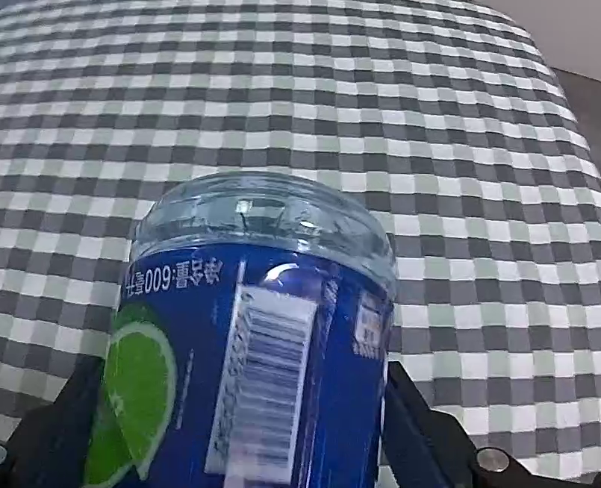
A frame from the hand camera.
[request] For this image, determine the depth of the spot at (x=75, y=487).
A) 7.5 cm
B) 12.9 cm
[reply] A) 7.5 cm
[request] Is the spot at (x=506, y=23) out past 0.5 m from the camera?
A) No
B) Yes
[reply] A) No
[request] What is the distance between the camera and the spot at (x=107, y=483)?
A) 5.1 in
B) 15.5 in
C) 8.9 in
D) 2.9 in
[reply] D) 2.9 in
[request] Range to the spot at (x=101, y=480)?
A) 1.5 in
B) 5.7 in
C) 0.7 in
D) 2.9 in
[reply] D) 2.9 in
